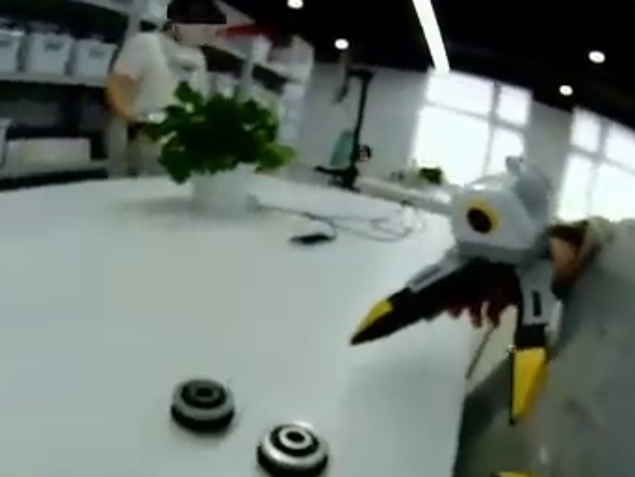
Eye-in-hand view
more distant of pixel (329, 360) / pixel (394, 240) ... Pixel (394, 240).
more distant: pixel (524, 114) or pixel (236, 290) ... Pixel (524, 114).
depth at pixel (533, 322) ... 27 cm.
